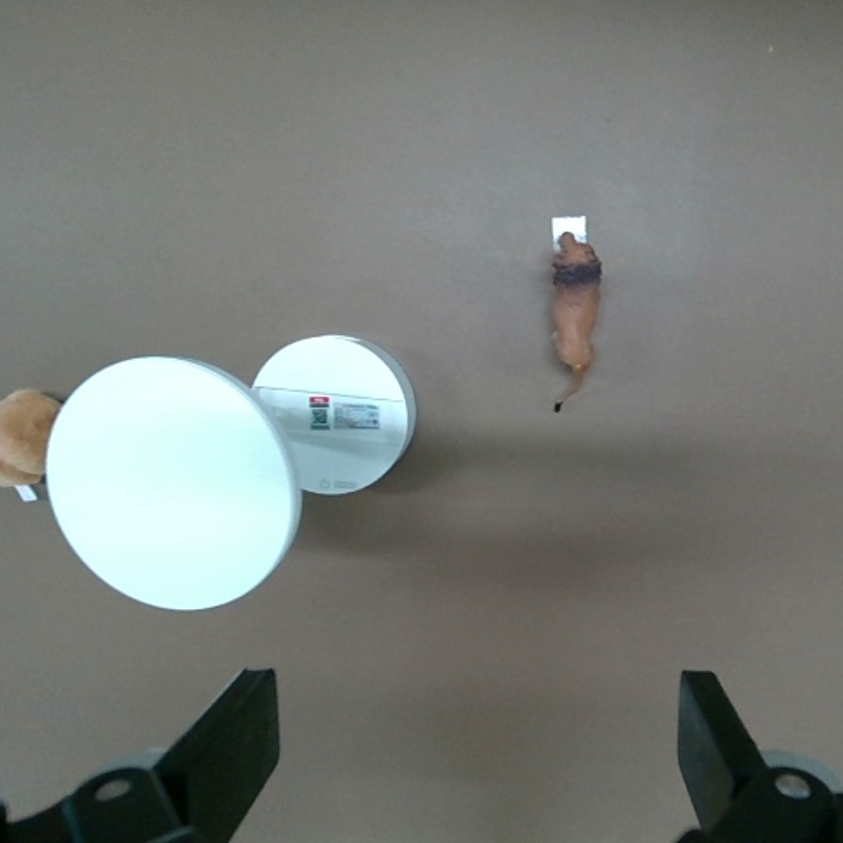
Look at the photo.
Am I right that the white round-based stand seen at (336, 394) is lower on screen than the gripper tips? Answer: No
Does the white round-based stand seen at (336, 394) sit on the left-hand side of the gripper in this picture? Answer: Yes
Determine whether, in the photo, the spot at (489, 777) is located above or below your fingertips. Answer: Below
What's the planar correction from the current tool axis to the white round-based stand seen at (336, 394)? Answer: 0.128 metres left / 0.058 metres up
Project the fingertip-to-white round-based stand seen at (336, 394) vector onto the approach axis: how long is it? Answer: Roughly 0.343 metres
